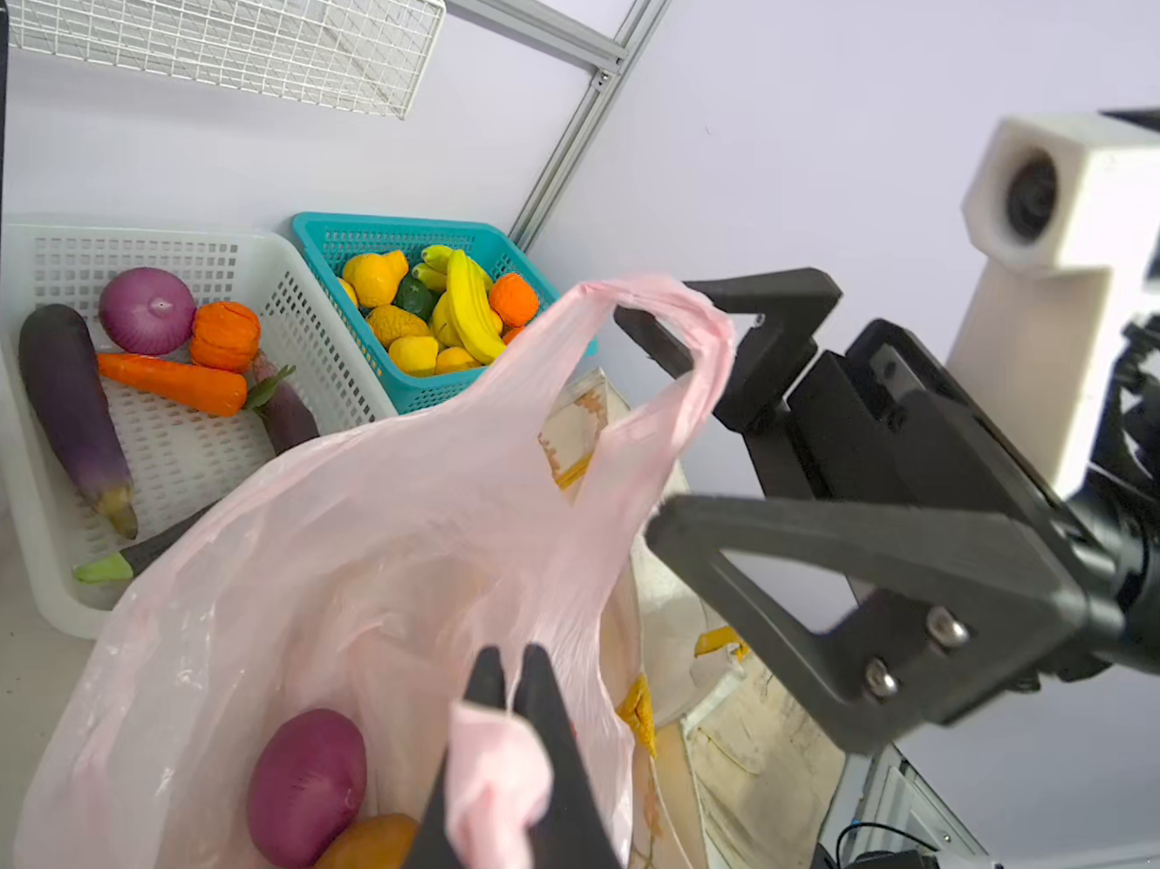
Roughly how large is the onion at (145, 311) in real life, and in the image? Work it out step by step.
True size ≈ 7.2 cm
Edge pixels: (135, 353), (156, 269)
Apparent size = sqrt((156 - 135)^2 + (353 - 269)^2) = 87 px
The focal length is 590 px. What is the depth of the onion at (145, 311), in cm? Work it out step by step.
Depth = focal length * true size / apparent size = 590 * 7.2 / 87 = 48.8 cm
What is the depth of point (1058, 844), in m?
0.603
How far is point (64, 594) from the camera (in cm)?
31.2
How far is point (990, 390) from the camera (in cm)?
16.6
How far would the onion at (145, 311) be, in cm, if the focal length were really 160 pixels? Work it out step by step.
Depth = focal length * true size / apparent size = 160 * 7.2 / 87 = 13.2 cm
